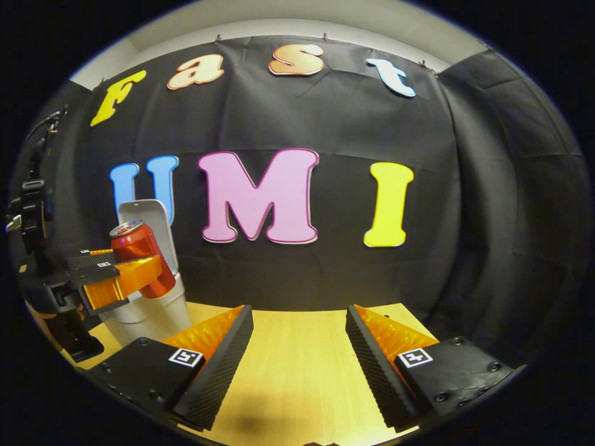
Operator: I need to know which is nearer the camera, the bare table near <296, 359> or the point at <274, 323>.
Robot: The bare table near <296, 359>.
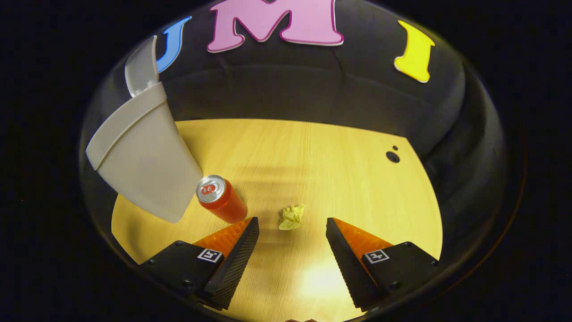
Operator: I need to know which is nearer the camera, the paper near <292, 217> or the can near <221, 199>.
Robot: The can.
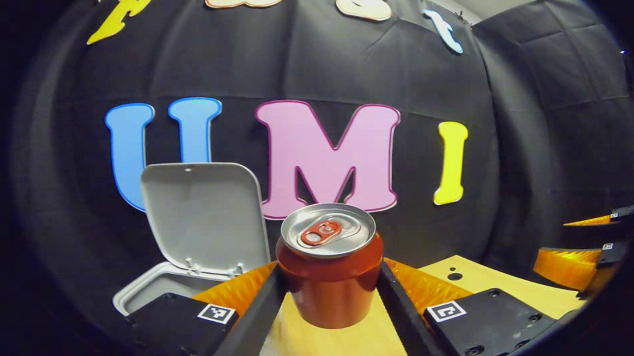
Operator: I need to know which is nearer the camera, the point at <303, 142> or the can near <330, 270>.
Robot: The can near <330, 270>.
